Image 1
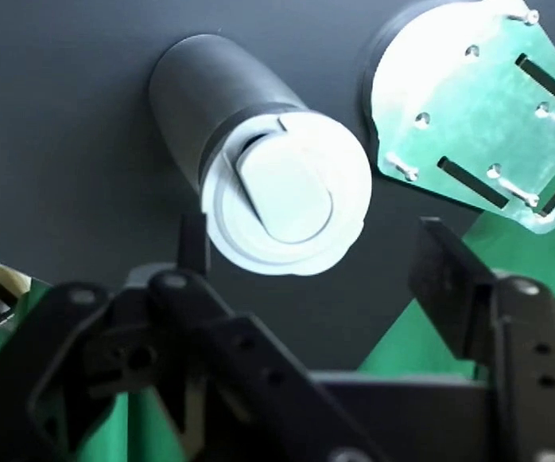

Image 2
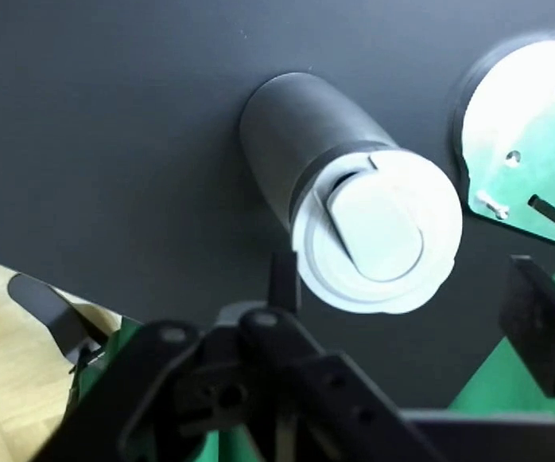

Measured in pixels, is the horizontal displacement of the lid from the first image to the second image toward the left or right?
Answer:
Right.
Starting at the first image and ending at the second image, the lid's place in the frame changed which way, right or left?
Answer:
Right.
